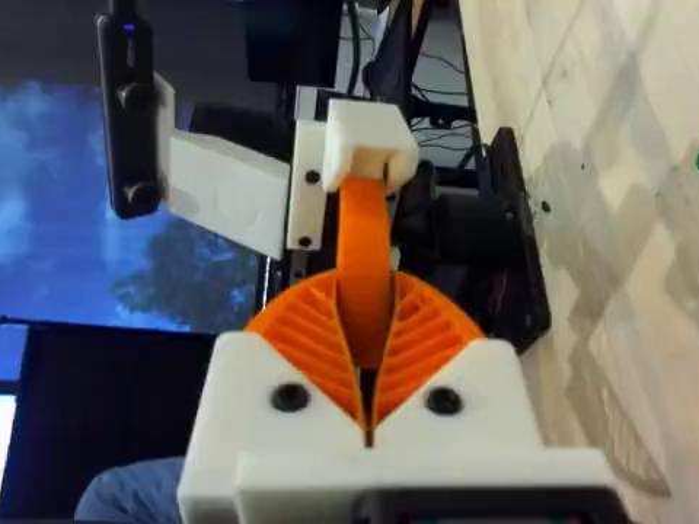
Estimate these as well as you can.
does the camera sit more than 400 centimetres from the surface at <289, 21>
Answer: no
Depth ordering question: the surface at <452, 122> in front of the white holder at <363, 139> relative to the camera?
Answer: no
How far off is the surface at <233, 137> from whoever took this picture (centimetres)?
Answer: roughly 35 centimetres
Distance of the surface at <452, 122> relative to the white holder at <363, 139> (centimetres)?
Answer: roughly 87 centimetres
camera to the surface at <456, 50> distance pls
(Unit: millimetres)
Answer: roughly 2210 millimetres
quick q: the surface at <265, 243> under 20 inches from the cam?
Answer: yes
